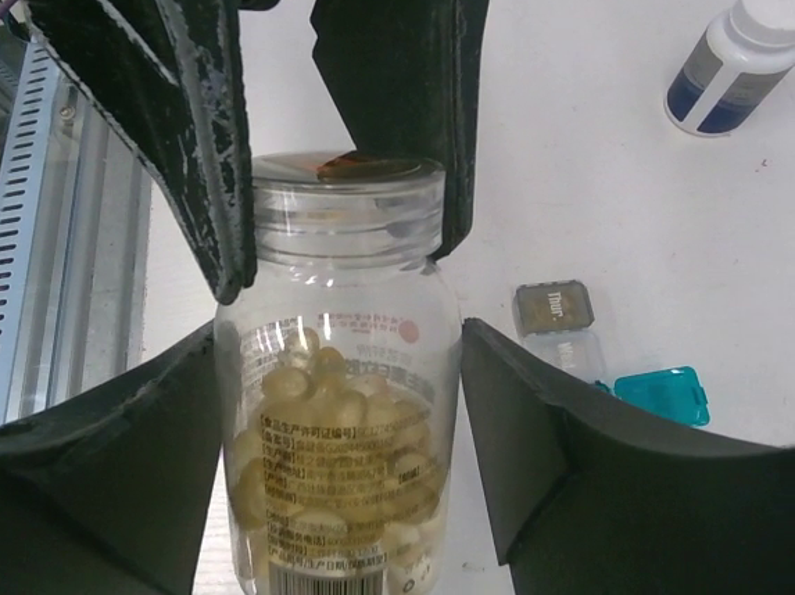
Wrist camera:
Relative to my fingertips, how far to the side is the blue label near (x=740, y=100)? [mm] 232 mm to the right, roughly.
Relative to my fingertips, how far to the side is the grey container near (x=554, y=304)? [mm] 113 mm to the right, roughly.
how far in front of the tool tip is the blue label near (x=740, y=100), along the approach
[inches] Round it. Still 8 in.
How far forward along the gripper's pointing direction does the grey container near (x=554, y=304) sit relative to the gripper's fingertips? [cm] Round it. Approx. 9 cm.
